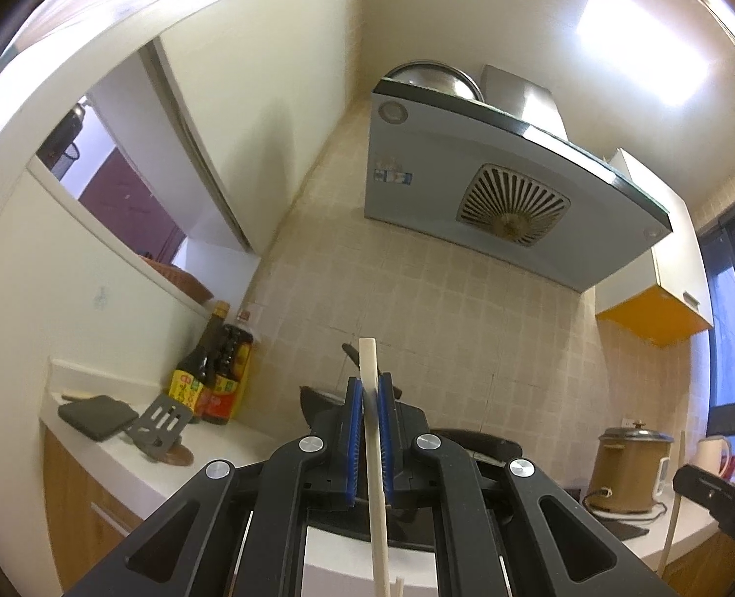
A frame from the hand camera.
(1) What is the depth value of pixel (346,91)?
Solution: 107.1 centimeters
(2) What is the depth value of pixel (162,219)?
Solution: 98.9 centimeters
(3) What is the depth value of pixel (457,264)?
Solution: 96.6 centimeters
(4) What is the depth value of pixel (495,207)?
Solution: 79.7 centimeters
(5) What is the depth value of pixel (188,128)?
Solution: 44.5 centimeters
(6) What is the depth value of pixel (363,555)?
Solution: 23.2 centimeters
